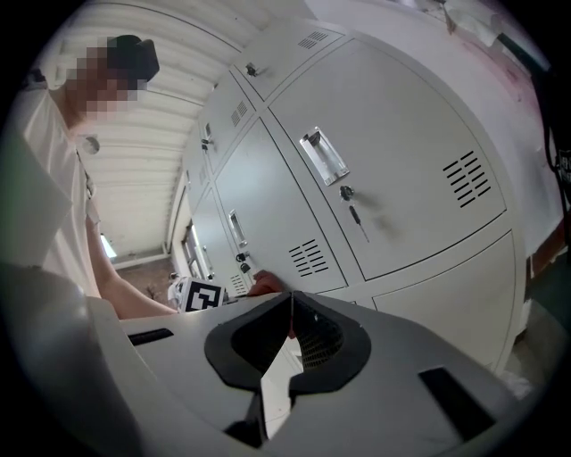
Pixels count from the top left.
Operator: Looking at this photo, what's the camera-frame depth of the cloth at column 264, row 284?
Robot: 264 millimetres
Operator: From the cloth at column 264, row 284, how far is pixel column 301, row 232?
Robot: 131 millimetres
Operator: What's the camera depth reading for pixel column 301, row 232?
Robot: 248 millimetres
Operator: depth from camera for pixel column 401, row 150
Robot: 138 millimetres
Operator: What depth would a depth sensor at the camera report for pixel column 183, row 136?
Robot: 1267 millimetres
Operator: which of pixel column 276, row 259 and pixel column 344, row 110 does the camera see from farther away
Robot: Pixel column 276, row 259
